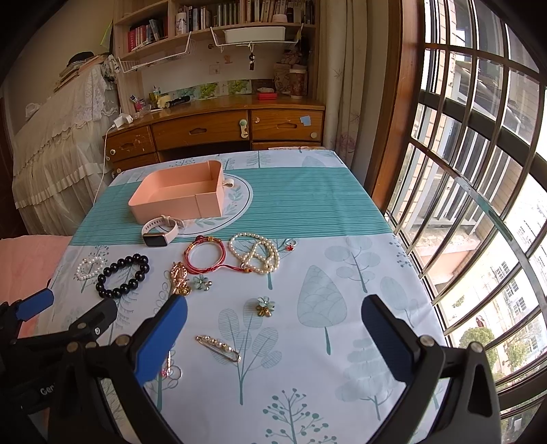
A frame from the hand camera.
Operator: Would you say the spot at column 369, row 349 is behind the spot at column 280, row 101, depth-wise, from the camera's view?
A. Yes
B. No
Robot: B
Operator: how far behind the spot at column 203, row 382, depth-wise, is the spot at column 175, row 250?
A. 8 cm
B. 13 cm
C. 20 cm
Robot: B
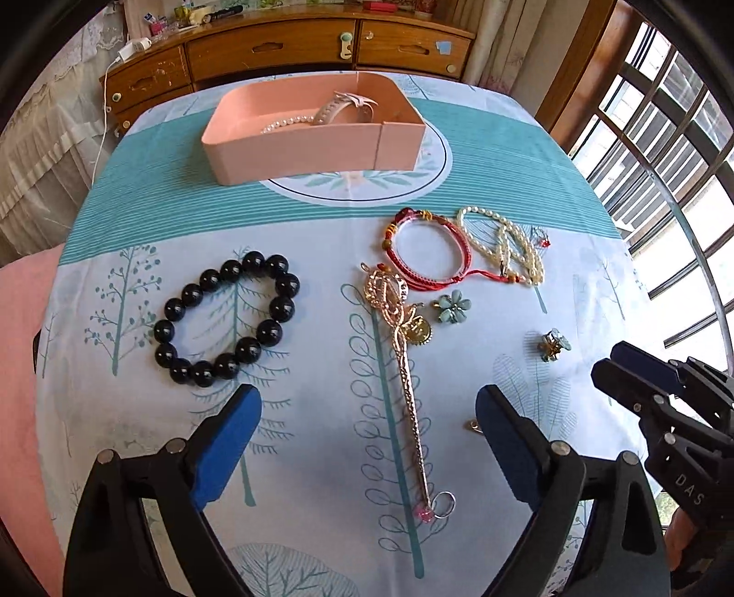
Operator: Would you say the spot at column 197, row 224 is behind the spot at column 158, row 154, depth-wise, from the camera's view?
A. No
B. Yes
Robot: A
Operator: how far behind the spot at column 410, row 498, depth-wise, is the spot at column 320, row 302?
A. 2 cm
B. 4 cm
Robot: B
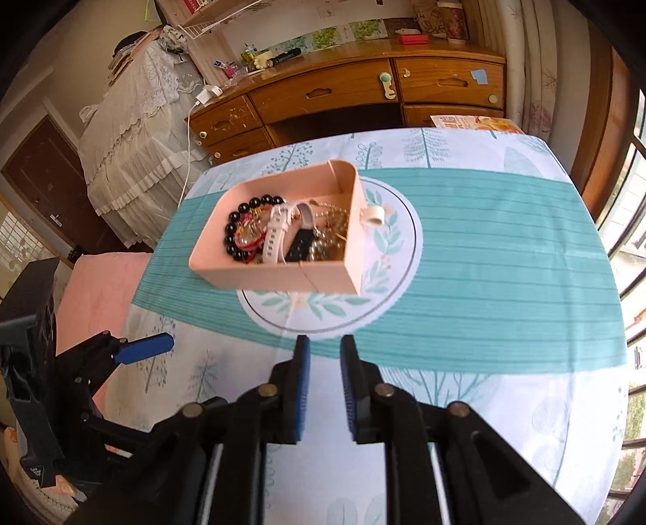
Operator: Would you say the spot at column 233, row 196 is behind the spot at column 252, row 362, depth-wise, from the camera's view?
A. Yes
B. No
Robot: A
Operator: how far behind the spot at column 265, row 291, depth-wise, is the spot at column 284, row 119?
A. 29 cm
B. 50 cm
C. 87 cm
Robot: B
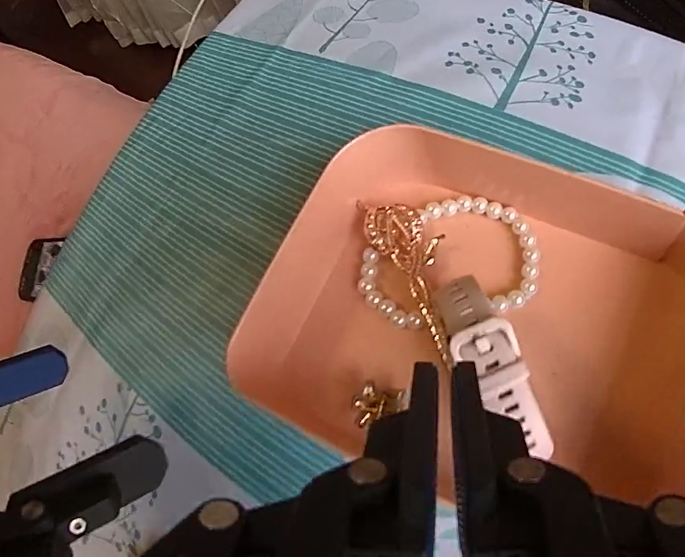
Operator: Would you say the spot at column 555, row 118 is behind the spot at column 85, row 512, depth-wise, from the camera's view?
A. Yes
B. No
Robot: A
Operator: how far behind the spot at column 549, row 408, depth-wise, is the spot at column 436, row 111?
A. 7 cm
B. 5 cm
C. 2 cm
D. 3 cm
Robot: A
